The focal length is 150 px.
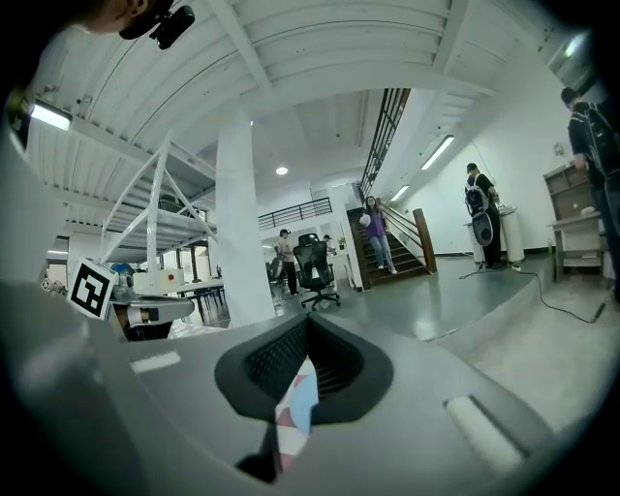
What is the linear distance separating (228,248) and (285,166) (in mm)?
6574

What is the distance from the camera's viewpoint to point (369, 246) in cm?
370.3

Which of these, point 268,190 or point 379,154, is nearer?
point 379,154

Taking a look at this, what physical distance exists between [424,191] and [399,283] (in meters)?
3.074

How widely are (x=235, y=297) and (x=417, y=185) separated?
5248 millimetres

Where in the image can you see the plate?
(303, 397)

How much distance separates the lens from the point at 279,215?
7.207 metres

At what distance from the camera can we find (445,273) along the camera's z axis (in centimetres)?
200.4

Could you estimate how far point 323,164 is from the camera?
665.0 centimetres

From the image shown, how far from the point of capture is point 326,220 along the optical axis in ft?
22.275

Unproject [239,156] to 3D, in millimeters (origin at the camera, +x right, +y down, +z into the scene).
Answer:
(-583, -695, 1028)

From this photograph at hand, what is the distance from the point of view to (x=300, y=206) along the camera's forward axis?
7.161 m

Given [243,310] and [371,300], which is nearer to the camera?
[243,310]

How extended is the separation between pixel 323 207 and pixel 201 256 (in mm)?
6427

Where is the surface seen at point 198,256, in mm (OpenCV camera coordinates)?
(-5545, 725, 6119)

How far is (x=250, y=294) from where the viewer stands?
0.890m

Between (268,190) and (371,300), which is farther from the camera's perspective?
(268,190)

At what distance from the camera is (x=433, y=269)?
7.445 feet
